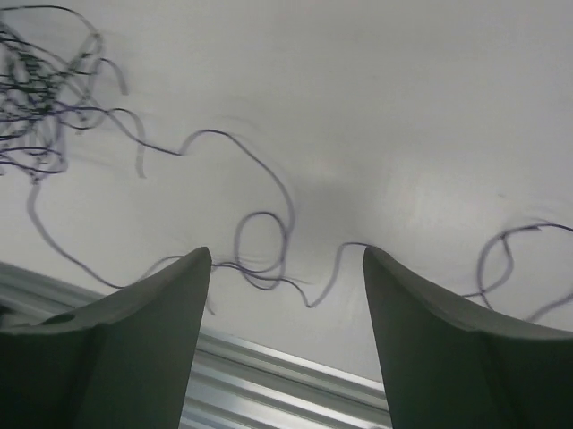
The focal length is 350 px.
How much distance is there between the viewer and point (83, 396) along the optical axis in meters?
0.061

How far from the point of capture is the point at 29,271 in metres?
0.370

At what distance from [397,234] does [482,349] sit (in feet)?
0.843

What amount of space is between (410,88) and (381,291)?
0.748 feet

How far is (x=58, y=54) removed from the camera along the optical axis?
0.336m

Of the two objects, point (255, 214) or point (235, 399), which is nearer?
point (255, 214)

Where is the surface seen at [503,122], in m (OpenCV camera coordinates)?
(0.178, -0.074, 0.286)

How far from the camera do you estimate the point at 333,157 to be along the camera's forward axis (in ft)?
1.014

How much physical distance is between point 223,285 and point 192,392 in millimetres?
123

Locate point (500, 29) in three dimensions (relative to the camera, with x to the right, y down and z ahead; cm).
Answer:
(17.0, -14.7, 27.9)

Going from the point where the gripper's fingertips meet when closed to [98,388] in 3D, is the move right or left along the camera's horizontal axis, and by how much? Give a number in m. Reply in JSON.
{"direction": "left", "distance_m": 0.034}

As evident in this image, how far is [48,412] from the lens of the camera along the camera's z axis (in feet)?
0.181

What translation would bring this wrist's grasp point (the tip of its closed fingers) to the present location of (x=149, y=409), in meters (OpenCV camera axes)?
(-0.033, 0.032, -0.064)

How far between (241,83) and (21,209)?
0.877 ft

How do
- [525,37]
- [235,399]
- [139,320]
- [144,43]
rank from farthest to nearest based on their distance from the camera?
[235,399] > [144,43] > [525,37] > [139,320]

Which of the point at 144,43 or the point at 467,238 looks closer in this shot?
the point at 467,238

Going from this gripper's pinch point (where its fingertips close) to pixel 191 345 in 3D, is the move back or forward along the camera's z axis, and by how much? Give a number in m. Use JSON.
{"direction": "back", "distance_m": 0.028}

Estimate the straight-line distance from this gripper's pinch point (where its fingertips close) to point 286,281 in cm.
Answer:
18.4

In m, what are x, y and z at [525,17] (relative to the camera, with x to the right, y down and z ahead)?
(0.188, -0.154, 0.276)

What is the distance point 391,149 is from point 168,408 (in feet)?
0.859

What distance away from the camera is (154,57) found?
1.060 feet

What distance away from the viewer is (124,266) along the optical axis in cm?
35.1

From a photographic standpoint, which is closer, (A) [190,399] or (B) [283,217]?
(B) [283,217]

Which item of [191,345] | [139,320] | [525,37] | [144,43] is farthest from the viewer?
[144,43]

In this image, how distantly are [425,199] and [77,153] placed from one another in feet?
1.097

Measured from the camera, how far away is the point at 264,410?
1.135 ft

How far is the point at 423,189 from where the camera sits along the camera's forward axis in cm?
30.1
